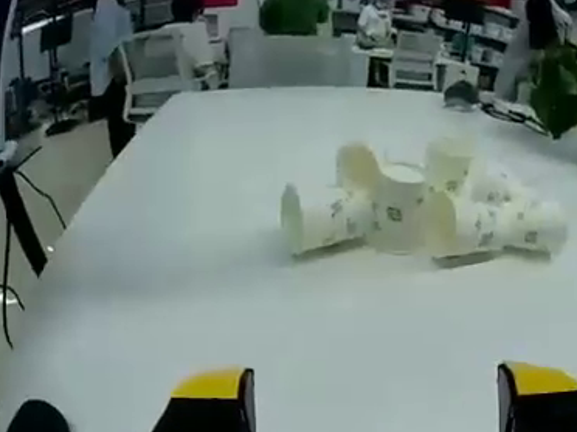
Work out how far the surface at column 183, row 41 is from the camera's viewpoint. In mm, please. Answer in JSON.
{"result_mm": 1554}
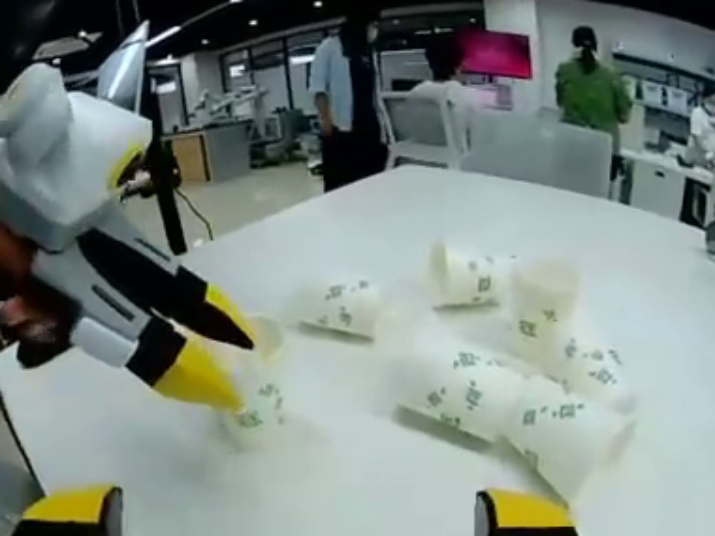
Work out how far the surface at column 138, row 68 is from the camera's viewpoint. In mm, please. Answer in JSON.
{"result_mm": 454}
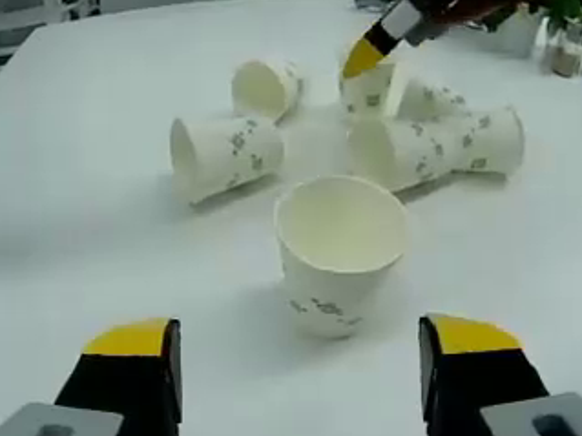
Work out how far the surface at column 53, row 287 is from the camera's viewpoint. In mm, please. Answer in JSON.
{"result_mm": 254}
